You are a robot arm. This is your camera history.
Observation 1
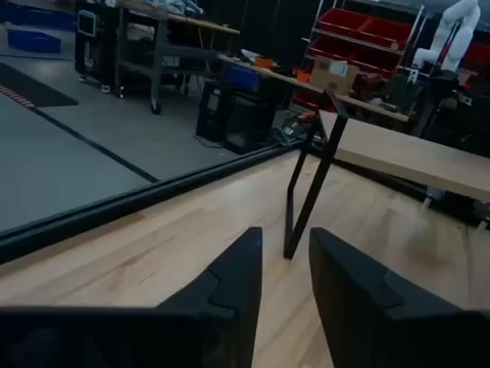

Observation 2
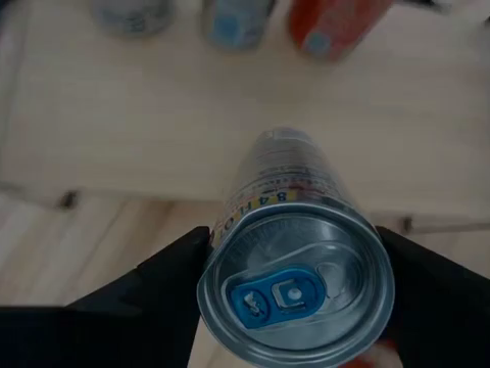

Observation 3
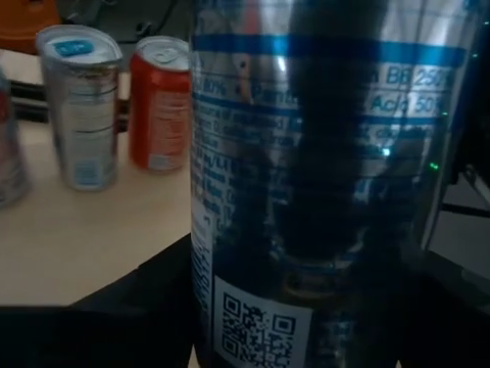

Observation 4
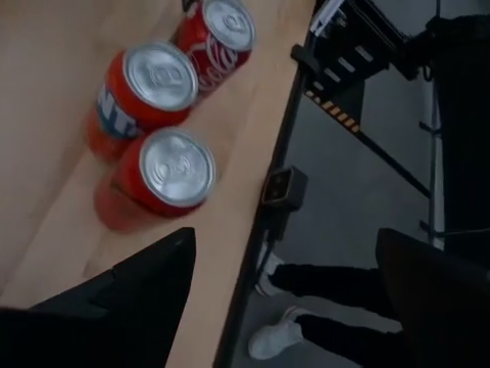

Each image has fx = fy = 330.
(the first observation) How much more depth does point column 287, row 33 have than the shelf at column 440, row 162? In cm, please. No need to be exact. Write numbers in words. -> three hundred ninety-six centimetres
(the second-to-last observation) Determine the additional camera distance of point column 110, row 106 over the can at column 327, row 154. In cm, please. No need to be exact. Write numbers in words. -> twenty-one centimetres
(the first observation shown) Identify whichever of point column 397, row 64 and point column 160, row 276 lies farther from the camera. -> point column 397, row 64
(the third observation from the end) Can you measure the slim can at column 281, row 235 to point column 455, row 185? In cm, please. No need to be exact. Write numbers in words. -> twenty-five centimetres
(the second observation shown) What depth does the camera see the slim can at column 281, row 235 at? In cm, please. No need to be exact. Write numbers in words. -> eight centimetres
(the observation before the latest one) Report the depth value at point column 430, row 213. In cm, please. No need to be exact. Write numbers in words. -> six centimetres
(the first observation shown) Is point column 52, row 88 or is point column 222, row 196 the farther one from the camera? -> point column 52, row 88
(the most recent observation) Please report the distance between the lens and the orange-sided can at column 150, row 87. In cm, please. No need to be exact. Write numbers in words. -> twenty-three centimetres
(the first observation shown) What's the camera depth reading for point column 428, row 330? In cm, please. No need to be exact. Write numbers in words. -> four centimetres
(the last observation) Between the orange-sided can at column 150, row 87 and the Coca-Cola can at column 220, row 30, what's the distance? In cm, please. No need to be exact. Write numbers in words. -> nine centimetres
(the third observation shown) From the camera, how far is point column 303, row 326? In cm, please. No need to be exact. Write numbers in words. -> six centimetres
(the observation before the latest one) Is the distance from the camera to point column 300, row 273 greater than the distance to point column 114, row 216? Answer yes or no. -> no
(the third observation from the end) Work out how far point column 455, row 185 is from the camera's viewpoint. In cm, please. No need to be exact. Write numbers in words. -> twenty-seven centimetres
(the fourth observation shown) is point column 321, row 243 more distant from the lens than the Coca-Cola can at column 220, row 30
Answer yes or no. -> yes
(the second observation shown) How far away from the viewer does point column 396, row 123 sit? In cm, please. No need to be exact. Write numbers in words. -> twenty-seven centimetres
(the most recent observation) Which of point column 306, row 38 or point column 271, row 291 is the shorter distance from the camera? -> point column 306, row 38
